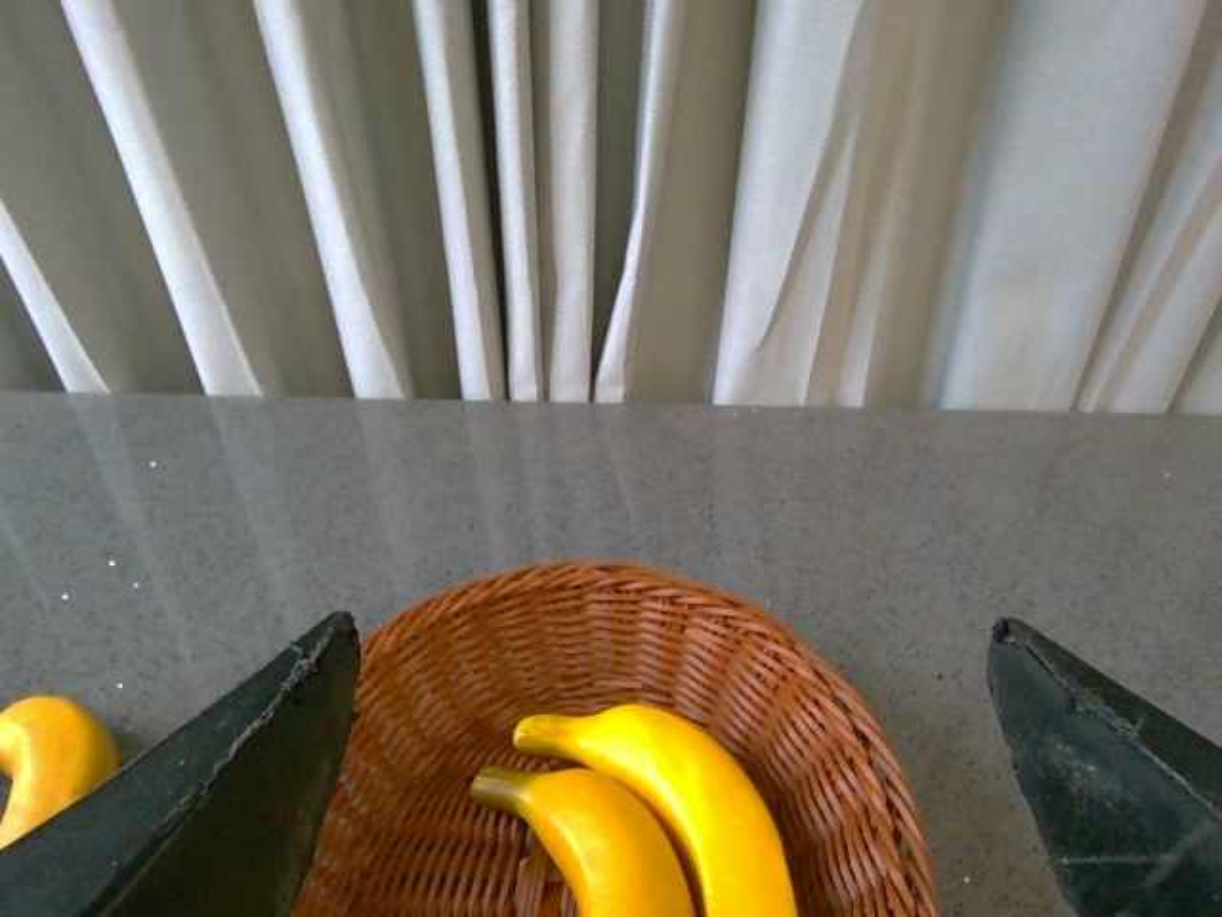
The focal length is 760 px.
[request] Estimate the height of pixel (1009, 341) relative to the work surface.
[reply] Approx. 6.6cm.
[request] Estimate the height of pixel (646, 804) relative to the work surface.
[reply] Approx. 4.6cm.
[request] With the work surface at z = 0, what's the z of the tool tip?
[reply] Approx. 23.5cm.
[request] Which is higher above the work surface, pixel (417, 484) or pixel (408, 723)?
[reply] Pixel (408, 723).
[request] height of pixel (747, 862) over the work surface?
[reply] Approx. 6.1cm.
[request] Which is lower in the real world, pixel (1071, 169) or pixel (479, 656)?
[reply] Pixel (479, 656).
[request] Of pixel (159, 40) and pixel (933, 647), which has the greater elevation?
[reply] Pixel (159, 40).
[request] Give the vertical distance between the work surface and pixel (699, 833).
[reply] Approx. 5.7cm.
